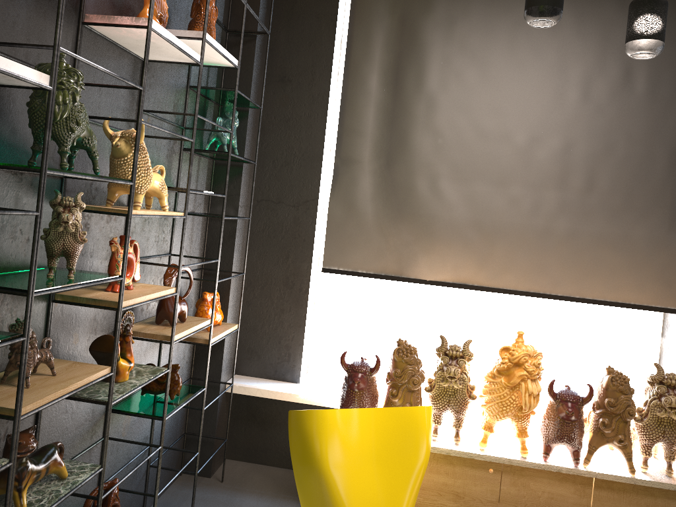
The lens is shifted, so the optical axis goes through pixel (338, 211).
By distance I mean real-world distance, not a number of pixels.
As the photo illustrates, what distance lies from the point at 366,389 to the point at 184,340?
1115 millimetres

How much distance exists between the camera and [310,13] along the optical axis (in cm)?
385

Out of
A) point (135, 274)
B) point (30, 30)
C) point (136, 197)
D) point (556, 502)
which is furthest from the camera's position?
point (556, 502)

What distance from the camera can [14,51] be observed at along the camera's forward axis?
1795mm

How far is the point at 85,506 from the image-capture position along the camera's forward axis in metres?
2.26

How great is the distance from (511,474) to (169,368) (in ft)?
6.02

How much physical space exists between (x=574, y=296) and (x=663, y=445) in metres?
0.93

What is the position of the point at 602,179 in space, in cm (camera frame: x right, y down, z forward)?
(162, -20, 358)

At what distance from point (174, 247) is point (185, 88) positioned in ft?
2.79

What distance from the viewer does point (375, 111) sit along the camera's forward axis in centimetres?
379

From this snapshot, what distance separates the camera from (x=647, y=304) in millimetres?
3536

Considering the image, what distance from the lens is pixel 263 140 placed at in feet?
12.7

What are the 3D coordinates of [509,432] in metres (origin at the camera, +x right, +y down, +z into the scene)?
(1.01, 1.30, 3.44)

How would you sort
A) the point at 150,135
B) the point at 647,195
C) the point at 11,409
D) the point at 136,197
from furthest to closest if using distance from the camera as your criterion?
the point at 647,195 > the point at 150,135 > the point at 136,197 > the point at 11,409

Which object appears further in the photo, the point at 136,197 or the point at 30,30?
the point at 136,197

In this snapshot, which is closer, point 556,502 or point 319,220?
point 556,502

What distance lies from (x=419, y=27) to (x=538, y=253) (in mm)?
1613

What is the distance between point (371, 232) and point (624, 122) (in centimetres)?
169

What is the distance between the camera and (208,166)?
352 centimetres

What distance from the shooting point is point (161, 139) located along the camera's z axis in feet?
9.35

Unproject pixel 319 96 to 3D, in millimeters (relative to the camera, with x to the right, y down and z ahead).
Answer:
(-119, -751, 3829)

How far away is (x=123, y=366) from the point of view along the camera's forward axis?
2.28 meters
